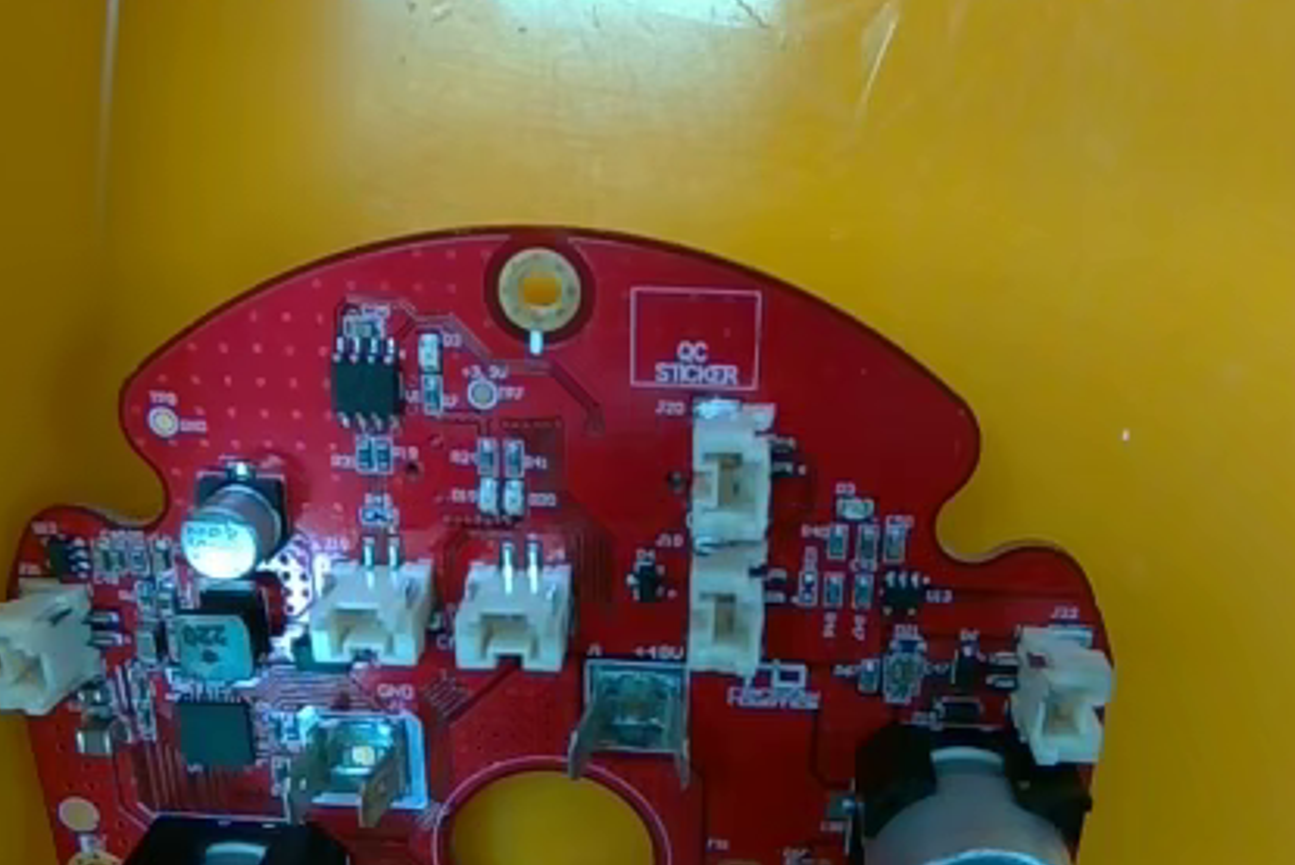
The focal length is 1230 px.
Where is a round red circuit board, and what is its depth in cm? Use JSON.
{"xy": [581, 513], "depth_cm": 9.5}
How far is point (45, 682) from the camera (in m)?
0.10
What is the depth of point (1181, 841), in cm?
11.3
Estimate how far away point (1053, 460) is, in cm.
10.5
